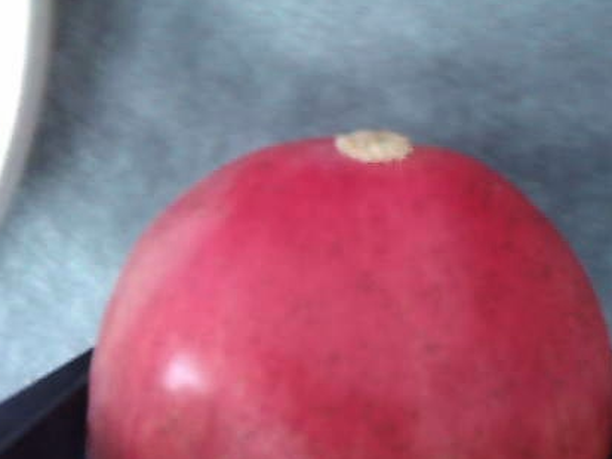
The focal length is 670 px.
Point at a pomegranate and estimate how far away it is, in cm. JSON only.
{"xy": [353, 350], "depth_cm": 7.0}
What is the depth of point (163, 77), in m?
0.149
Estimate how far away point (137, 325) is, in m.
0.080
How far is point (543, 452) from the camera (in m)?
0.072
